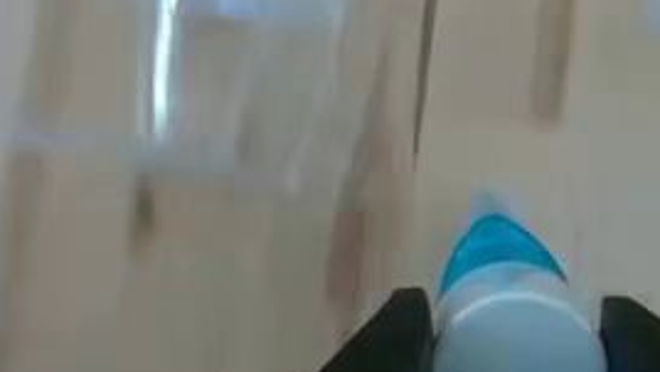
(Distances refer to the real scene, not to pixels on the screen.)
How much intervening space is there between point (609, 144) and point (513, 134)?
3.5 cm

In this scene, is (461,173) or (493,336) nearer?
(493,336)

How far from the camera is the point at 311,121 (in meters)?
0.30

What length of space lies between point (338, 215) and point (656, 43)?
0.436 feet

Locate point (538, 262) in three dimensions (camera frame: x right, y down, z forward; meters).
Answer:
(0.030, 0.011, 0.113)

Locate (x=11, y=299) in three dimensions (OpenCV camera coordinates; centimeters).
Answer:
(-11.3, 4.1, 30.3)

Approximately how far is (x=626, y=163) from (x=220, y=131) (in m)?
0.15

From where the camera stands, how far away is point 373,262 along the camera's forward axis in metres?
0.28

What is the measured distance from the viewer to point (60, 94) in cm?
31.6

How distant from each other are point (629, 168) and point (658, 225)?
2.3 centimetres

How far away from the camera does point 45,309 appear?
0.30 metres

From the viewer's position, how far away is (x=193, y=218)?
0.975 feet

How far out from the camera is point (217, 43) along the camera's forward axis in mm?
309

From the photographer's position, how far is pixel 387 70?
29.6cm

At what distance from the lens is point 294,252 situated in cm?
28.9

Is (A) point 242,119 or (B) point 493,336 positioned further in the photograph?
(A) point 242,119

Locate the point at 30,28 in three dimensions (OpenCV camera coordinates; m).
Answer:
(-0.113, -0.061, 0.324)

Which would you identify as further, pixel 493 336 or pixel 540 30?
pixel 540 30

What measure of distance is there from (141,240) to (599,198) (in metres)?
0.17

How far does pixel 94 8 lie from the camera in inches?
12.64

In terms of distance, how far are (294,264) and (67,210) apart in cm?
8.6
